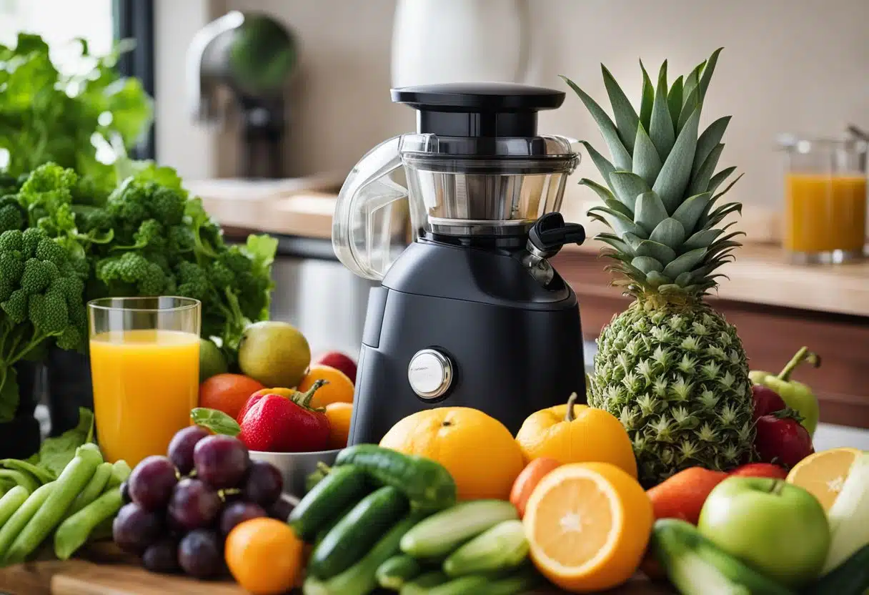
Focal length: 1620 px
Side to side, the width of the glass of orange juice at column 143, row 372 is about 79 mm.
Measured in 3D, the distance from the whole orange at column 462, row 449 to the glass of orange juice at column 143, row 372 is 298 mm.
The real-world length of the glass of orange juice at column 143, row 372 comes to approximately 124 mm.
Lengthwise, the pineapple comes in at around 283 mm.
